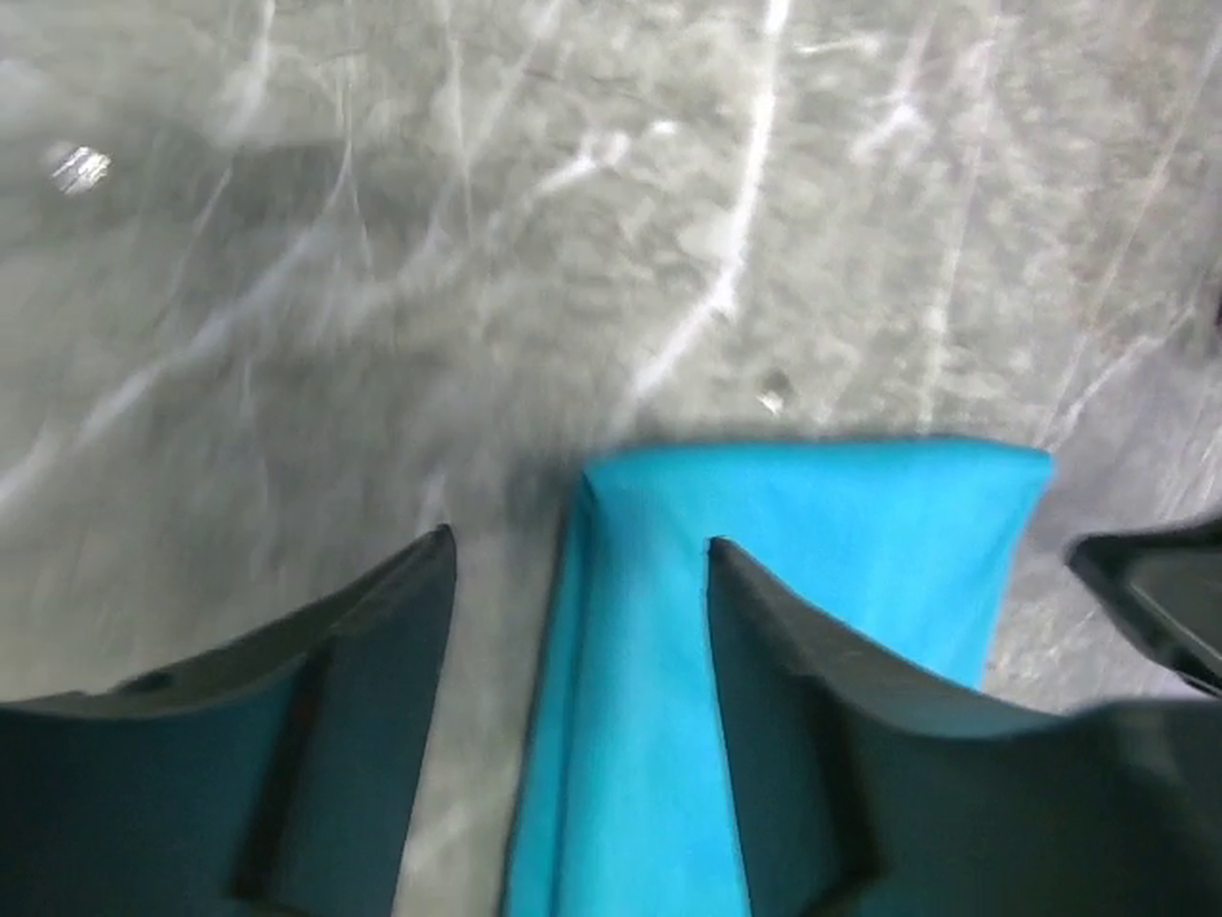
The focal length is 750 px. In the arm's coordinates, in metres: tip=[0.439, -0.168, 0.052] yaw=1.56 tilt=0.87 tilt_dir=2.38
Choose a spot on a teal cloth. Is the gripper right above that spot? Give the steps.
Teal cloth: at (892, 533)
Spot straight below the gripper: (486, 502)
Offset right in the picture: about 0.139 m
Offset up in the picture: about -0.034 m
Picture right, in the arm's axes = (cos(yaw), sin(yaw)) = (cos(1.56), sin(1.56)) = (0.011, 1.000)
Picture up, in the arm's axes = (-sin(yaw), cos(yaw)) = (-1.000, 0.011)
Move = offset right * picture right + offset up * picture up = 0.139 * (0.011, 1.000) + (-0.034) * (-1.000, 0.011) = (0.036, 0.139) m
New position = tip + move = (0.439, -0.168) + (0.036, 0.139) = (0.475, -0.029) m
Length of the move = sqrt(0.036^2 + 0.139^2) = 0.144 m
Lined up (within 0.02 m)? 0.144 >= 0.02, so no
